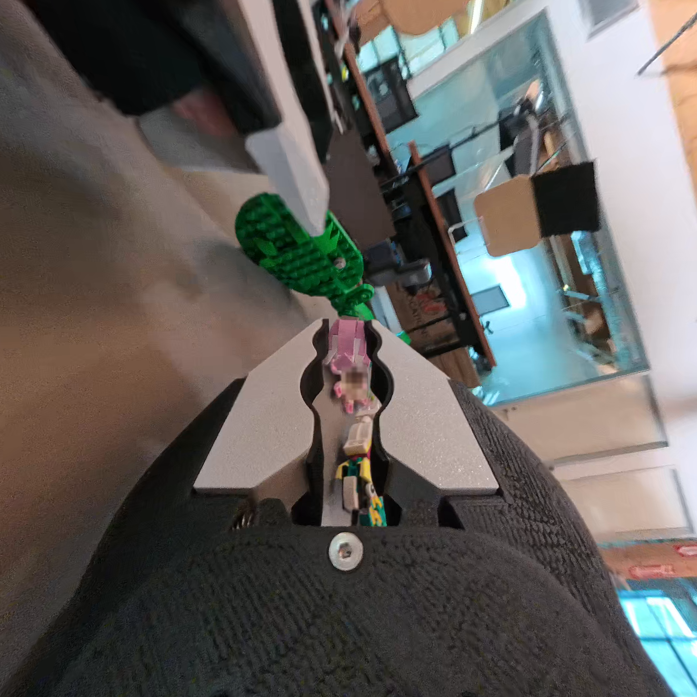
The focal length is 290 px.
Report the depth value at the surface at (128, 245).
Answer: 0.12 metres
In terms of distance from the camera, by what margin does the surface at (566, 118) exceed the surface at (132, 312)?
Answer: 2.84 metres
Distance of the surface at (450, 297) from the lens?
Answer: 1.58 metres
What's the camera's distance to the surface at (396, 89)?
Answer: 2.05 metres
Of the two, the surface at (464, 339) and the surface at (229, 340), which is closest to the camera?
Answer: the surface at (229, 340)
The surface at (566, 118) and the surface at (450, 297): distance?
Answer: 2.97 metres
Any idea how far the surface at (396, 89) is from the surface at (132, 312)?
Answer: 2.67 metres
